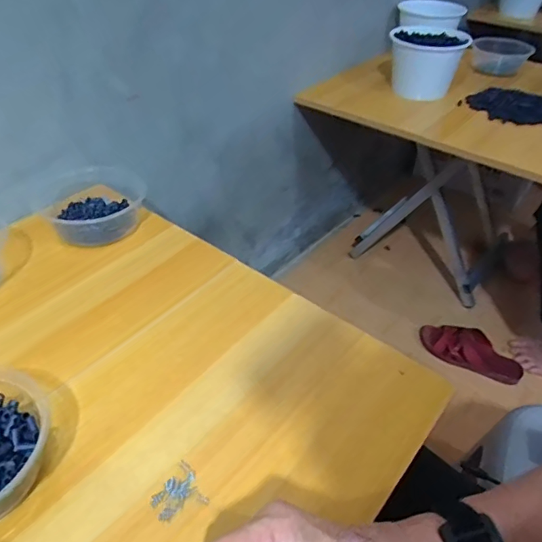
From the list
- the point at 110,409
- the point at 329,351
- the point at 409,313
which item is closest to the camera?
the point at 110,409

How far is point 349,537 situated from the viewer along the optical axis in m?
0.278

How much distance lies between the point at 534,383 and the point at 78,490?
1049 millimetres

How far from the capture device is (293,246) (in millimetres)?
1321

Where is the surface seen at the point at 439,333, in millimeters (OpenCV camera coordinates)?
(410, 152, 1156)

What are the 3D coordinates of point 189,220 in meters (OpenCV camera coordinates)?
(-0.161, -0.099, 0.938)

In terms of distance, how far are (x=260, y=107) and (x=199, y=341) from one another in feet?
2.066

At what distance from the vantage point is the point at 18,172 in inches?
25.12

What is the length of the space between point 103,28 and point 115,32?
2.1 cm

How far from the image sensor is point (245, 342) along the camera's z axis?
0.512 metres

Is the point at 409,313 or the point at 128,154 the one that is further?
the point at 409,313

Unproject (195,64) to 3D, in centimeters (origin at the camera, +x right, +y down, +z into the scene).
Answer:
(-12.9, -35.5, 81.9)

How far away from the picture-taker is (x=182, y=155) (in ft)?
2.847

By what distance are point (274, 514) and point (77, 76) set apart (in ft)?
2.036

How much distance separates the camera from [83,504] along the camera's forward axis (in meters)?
0.376

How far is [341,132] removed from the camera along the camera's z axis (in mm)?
1352

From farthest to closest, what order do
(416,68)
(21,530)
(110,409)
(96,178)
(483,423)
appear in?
(416,68)
(483,423)
(96,178)
(110,409)
(21,530)

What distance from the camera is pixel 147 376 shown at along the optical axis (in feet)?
1.582

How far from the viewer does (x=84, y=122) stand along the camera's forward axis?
0.694 metres

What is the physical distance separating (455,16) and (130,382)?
1.191 m

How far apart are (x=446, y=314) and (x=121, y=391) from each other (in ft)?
3.404

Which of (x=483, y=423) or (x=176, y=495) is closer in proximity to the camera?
(x=176, y=495)
